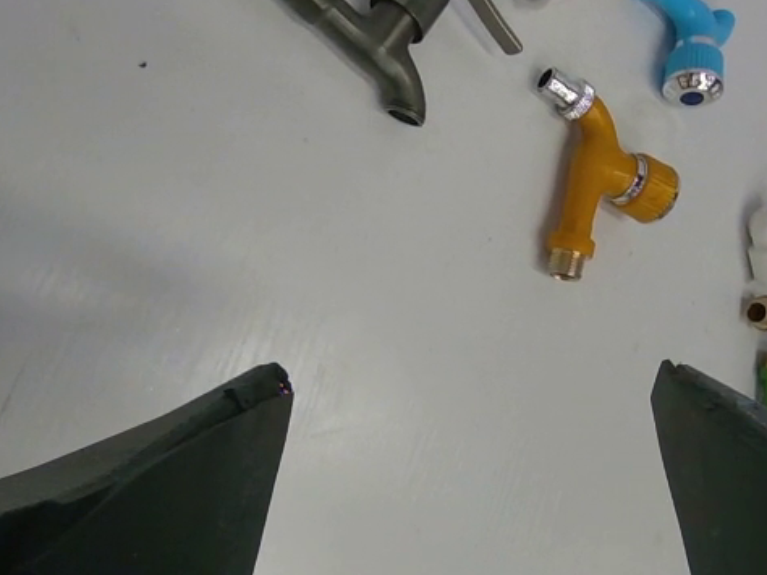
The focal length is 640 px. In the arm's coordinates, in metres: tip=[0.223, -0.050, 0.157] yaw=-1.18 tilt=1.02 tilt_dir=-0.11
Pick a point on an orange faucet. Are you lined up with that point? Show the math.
Orange faucet: pixel (641, 187)
Going straight down, the gripper lands at: (254, 333)
Gap right in the picture ≈ 0.213 m
Gap up in the picture ≈ 0.077 m
Picture right, in the arm's axes = (cos(yaw), sin(yaw)) = (cos(-1.18), sin(-1.18)) = (0.381, -0.925)
Picture up, in the arm's axes = (-sin(yaw), cos(yaw)) = (0.925, 0.381)
Move = gap right · picture right + gap up · picture up = 0.213 · (0.381, -0.925) + 0.077 · (0.925, 0.381) = (0.152, -0.168) m
New position = tip + move = (0.223, -0.050) + (0.152, -0.168) = (0.375, -0.218) m
Distance to move = √(0.152² + (-0.168)²) = 0.227 m
Lined up (within 0.02 m)? 0.227 ≥ 0.02, so no
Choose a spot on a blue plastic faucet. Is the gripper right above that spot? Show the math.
Blue plastic faucet: pixel (694, 75)
Going straight down, the gripper lands at: (254, 333)
Gap right in the picture ≈ 0.266 m
Gap up in the picture ≈ 0.151 m
Picture right, in the arm's axes = (cos(yaw), sin(yaw)) = (cos(-1.18), sin(-1.18)) = (0.381, -0.925)
Picture up, in the arm's axes = (-sin(yaw), cos(yaw)) = (0.925, 0.381)
Move = gap right · picture right + gap up · picture up = 0.266 · (0.381, -0.925) + 0.151 · (0.925, 0.381) = (0.241, -0.189) m
New position = tip + move = (0.223, -0.050) + (0.241, -0.189) = (0.464, -0.239) m
Distance to move = √(0.241² + (-0.189)²) = 0.306 m
Lined up (within 0.02 m)? 0.306 ≥ 0.02, so no
